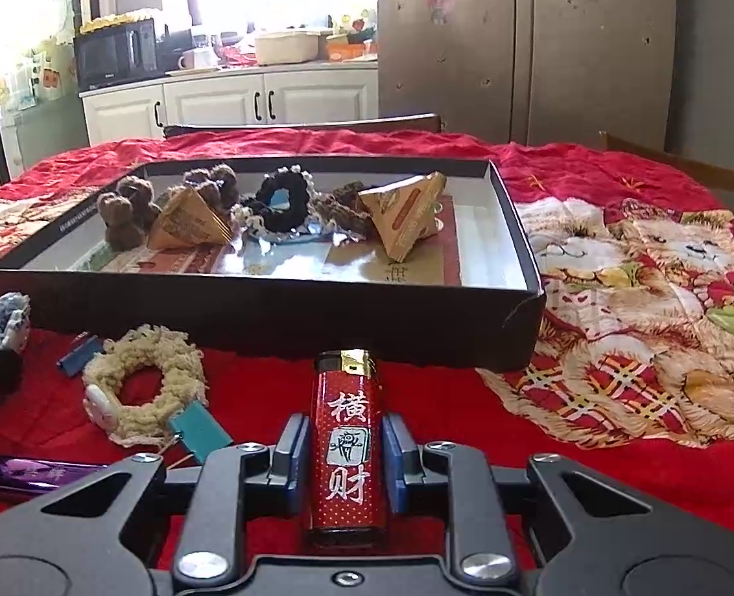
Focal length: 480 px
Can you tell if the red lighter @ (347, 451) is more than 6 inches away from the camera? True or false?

False.

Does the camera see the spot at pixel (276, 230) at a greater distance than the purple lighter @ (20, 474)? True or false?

True.

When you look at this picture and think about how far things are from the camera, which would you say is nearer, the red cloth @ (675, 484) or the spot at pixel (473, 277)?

The red cloth @ (675, 484).

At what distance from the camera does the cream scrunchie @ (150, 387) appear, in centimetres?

20.5 centimetres.

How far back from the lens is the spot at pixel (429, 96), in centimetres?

132.1 centimetres.

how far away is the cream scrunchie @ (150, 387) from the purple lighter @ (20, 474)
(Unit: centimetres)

7.5 centimetres.

